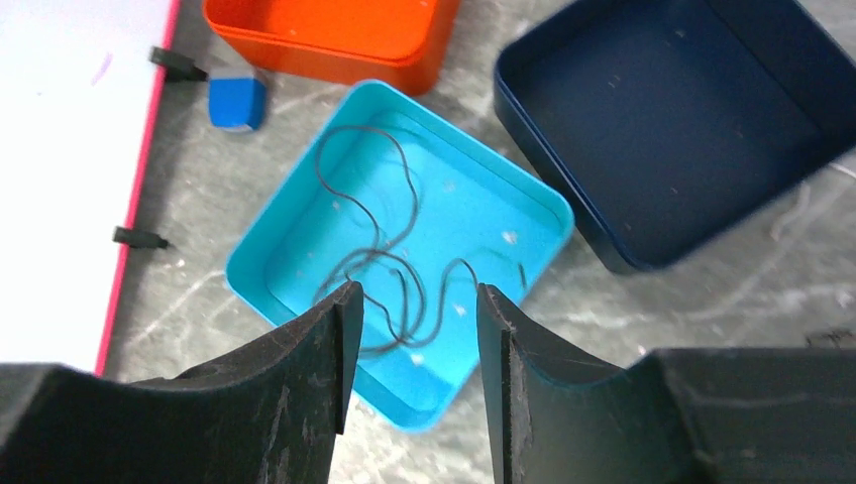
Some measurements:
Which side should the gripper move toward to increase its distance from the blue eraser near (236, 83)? right
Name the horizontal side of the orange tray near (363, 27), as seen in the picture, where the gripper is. right
